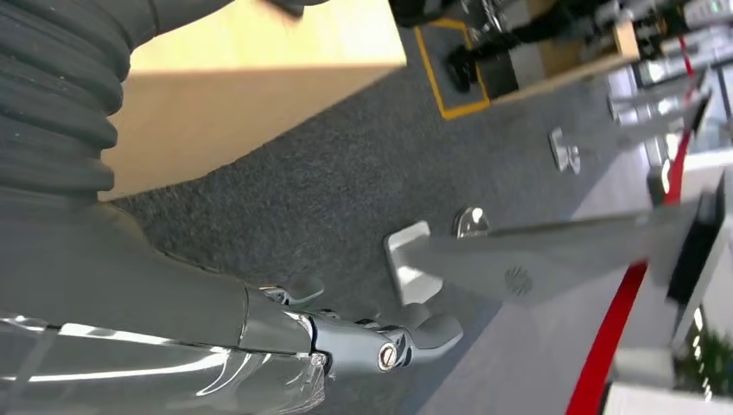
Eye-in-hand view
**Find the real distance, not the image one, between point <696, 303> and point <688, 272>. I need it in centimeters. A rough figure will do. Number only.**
8

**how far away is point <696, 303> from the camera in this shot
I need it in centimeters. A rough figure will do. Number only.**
79

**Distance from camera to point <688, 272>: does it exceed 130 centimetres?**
No

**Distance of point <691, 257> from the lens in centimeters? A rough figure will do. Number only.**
84

